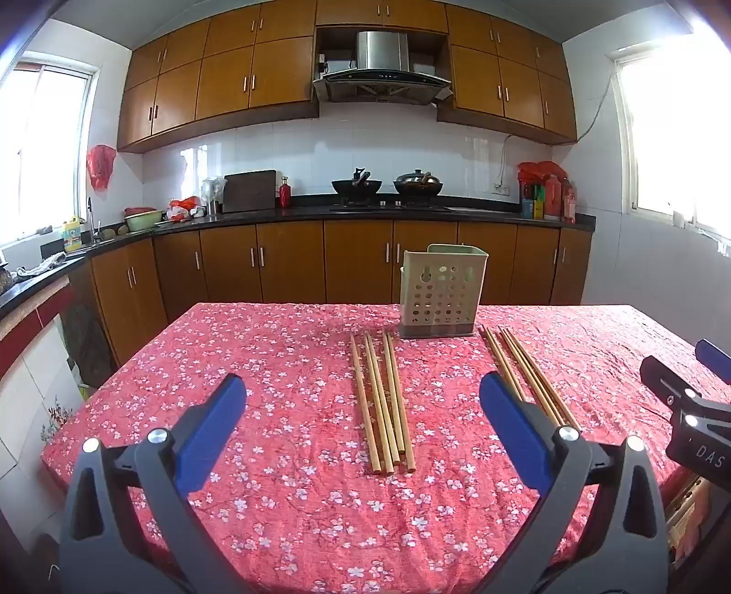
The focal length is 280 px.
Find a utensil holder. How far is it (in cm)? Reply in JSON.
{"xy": [437, 297], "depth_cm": 43.5}
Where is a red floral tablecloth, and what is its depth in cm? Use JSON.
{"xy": [283, 498], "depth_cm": 18.6}
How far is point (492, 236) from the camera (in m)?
1.560
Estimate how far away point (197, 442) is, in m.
0.066
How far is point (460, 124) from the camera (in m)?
1.820
